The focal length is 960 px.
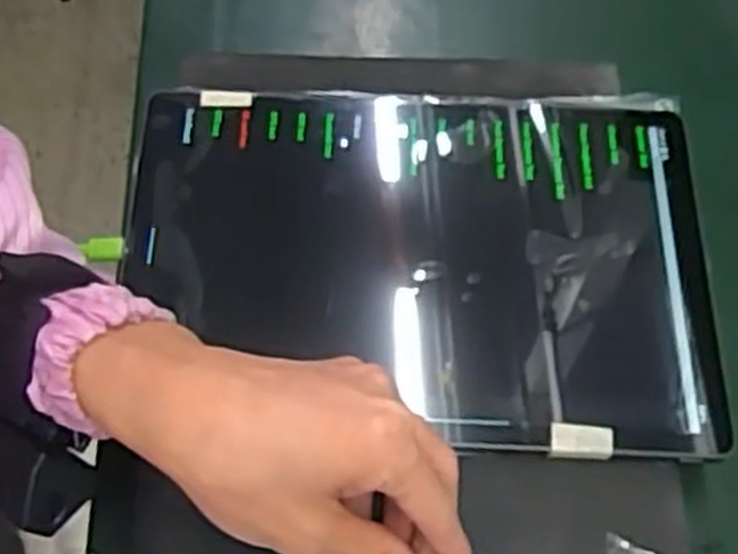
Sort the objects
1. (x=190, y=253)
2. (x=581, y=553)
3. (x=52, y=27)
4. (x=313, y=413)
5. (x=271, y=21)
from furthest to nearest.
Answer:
(x=52, y=27) > (x=271, y=21) > (x=190, y=253) > (x=581, y=553) > (x=313, y=413)

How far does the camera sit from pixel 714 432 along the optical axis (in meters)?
0.40

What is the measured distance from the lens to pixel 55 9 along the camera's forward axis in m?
1.41

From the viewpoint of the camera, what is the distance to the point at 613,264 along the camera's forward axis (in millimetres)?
420

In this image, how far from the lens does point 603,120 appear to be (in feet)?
1.50

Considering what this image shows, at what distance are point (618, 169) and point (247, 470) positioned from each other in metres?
0.23

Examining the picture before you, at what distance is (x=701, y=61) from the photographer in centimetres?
53.1

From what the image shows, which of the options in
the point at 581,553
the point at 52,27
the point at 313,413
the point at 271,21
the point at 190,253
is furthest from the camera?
the point at 52,27

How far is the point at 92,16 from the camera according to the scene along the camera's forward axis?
4.615 ft

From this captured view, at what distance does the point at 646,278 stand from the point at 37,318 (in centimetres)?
24.9

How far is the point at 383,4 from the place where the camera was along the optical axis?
1.758 ft

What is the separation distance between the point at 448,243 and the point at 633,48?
0.19 meters

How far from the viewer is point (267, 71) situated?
18.34 inches

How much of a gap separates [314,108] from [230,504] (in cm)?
20.9

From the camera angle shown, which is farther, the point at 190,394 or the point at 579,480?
the point at 579,480

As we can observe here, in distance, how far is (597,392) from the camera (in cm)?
40.1

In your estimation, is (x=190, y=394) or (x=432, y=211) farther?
(x=432, y=211)

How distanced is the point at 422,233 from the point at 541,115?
8.7 centimetres

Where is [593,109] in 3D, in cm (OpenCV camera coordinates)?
(10.7, -8.0, 46.3)

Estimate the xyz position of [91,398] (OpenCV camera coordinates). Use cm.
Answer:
(-9.3, 4.1, 31.7)

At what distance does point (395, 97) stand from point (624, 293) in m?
0.14

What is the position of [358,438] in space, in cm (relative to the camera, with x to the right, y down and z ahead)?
(-0.4, 5.2, 31.4)

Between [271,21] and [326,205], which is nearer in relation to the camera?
[326,205]
